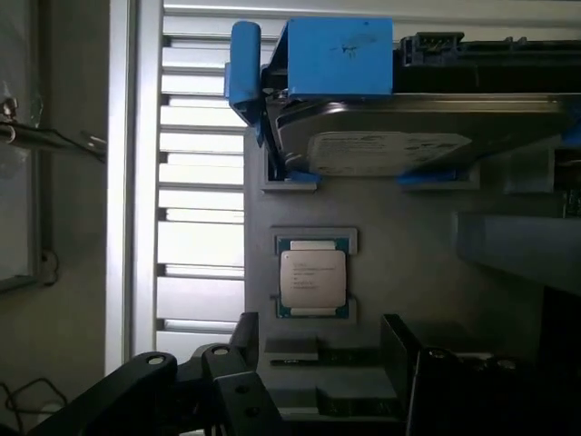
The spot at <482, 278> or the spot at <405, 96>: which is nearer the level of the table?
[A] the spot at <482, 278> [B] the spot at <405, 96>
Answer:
[A] the spot at <482, 278>
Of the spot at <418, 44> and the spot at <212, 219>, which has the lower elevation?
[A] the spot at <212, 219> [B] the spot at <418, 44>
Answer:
[A] the spot at <212, 219>
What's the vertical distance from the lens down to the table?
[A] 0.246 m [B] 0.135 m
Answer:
[A] 0.246 m
